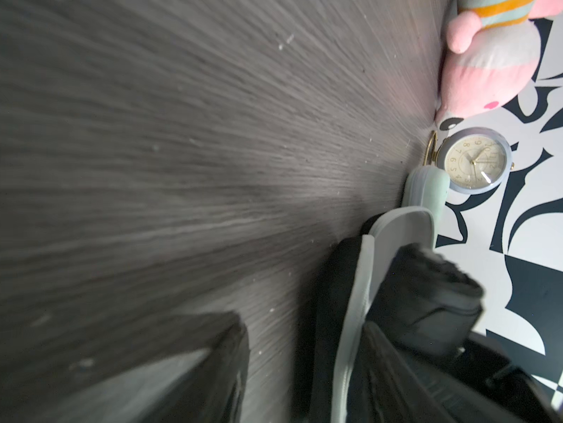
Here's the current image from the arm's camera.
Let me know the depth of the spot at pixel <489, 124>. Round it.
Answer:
19 inches
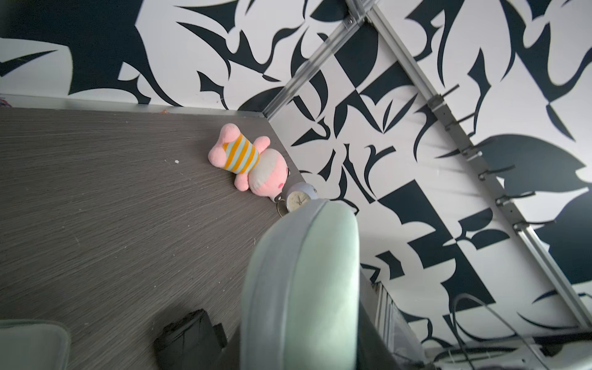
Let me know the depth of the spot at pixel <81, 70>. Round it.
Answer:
12 inches
